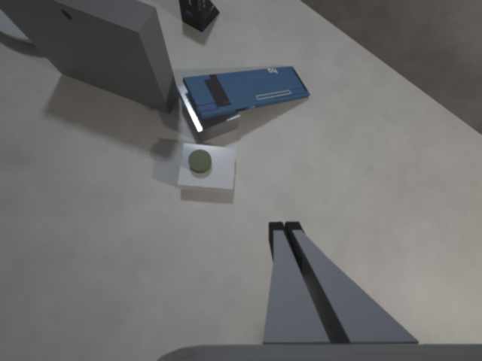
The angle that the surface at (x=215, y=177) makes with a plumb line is 90°.
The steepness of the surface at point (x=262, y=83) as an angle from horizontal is 14°.
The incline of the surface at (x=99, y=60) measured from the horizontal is 90°.
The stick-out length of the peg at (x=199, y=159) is 1.2 cm.
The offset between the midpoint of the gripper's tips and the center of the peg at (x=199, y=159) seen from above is 11.7 cm.
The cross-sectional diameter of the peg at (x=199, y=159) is 3.0 cm.
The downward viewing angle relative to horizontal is 73°.
